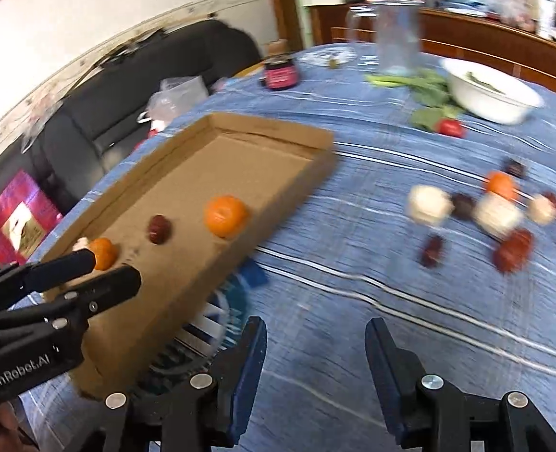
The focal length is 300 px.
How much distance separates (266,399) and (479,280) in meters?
0.168

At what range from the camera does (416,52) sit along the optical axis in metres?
0.378

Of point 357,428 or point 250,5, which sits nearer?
point 357,428

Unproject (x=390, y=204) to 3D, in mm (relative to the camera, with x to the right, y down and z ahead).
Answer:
(97, -20, 242)

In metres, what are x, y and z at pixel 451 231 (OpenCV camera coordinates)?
(0.138, 0.003, 0.208)

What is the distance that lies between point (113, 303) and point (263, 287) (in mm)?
111

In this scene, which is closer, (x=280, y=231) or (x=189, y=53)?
(x=280, y=231)

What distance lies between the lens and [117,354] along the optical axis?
0.199m

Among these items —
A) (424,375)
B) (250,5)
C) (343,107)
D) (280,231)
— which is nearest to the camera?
(424,375)

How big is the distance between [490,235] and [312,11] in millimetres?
1329

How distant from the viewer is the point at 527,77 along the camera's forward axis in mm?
564

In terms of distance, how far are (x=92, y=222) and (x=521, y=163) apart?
49.0 centimetres

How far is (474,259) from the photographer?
0.612 feet

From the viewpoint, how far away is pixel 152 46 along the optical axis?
1.031 metres

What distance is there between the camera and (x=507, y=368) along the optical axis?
4.98 inches

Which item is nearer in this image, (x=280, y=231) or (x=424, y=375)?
(x=424, y=375)

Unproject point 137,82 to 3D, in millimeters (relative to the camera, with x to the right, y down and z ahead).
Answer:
(-589, -589, 1009)

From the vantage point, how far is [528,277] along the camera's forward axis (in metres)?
0.162

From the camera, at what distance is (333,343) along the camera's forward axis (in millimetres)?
173

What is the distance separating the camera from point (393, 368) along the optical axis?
7.7cm

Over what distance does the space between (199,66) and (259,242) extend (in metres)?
1.200

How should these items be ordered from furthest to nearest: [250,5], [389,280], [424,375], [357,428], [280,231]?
[250,5] > [280,231] > [389,280] > [357,428] > [424,375]
